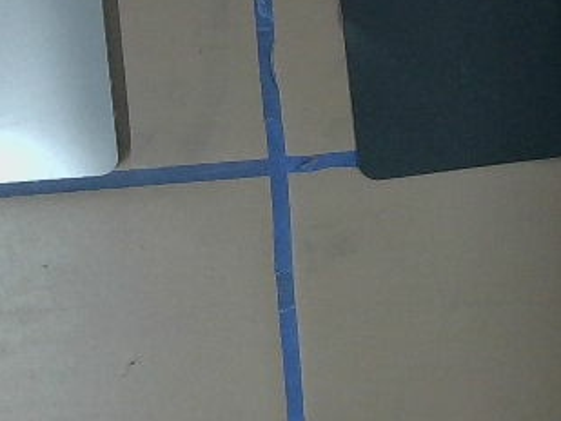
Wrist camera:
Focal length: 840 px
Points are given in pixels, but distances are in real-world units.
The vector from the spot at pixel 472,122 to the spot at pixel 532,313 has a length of 12 centimetres.
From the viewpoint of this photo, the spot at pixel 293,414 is 51 centimetres away.
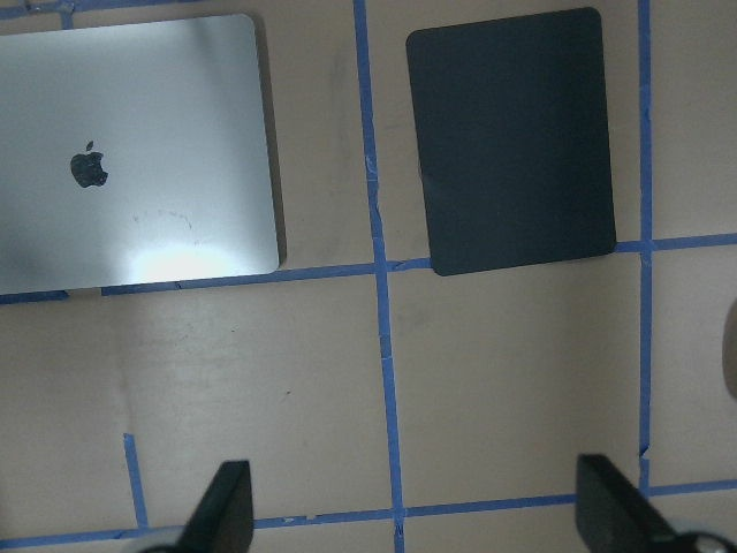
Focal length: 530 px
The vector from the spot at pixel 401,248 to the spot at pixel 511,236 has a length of 10 centimetres.
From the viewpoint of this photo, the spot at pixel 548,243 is 48 centimetres away.
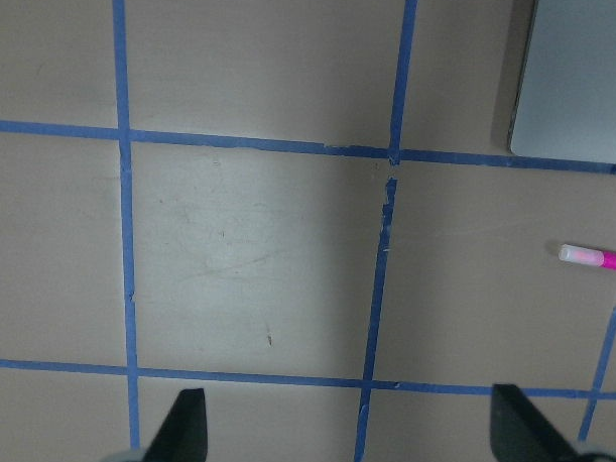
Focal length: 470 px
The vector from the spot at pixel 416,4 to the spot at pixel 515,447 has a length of 36 centimetres.
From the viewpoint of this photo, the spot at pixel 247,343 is 48 centimetres away.
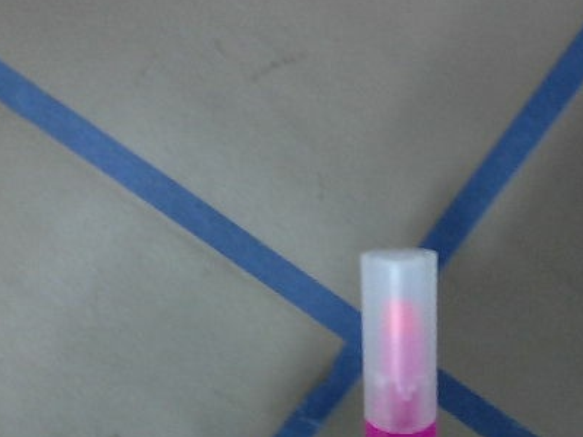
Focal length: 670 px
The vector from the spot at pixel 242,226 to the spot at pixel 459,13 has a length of 9 centimetres.
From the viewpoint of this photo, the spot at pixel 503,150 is 20 centimetres away.
